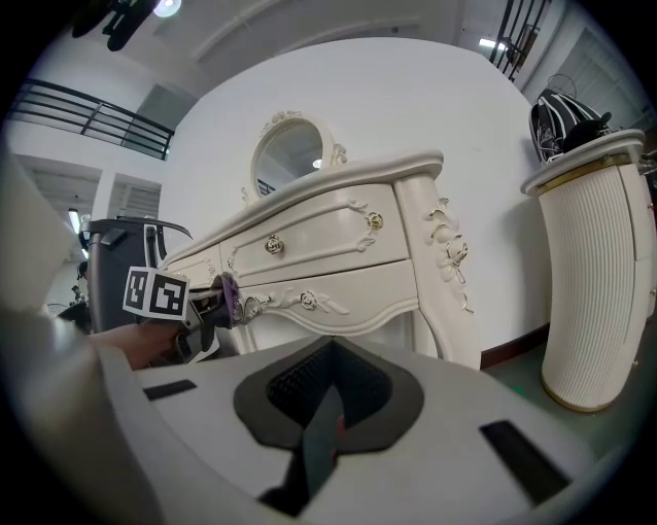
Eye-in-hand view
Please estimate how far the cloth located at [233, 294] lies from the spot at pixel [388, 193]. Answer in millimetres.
357
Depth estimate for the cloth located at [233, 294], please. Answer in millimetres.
307
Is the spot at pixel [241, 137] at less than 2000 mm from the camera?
yep
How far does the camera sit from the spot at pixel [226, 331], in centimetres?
86.3
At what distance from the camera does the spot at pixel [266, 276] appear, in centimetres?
28.0
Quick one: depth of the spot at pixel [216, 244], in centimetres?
34.8
